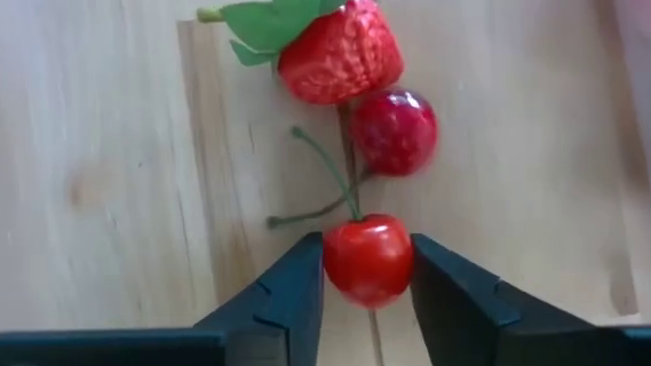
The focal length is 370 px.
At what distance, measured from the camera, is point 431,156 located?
4.48 inches

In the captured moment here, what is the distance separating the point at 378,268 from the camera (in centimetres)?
9.3

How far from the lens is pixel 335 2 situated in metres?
0.085

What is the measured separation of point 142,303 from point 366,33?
9.7 cm

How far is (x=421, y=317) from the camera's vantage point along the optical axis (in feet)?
0.305

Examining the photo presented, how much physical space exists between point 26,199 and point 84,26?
0.172 feet

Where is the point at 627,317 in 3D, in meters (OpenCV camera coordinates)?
(0.098, 0.044, 0.115)

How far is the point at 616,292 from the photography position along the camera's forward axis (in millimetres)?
115

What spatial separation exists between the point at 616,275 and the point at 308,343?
10.6 cm

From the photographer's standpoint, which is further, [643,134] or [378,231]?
[643,134]

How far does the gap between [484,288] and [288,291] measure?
0.037 metres

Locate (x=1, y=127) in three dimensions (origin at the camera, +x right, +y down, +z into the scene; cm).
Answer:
(-9.2, -1.6, 10.8)

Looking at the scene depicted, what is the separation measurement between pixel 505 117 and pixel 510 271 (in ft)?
0.160

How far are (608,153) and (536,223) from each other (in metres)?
0.034

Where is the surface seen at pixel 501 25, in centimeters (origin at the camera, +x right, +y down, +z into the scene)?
(5.7, -5.1, 11.7)

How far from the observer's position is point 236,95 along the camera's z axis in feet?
0.367

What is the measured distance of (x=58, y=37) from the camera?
11.0cm

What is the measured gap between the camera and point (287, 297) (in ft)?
0.218

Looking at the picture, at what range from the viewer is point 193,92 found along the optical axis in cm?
11.1
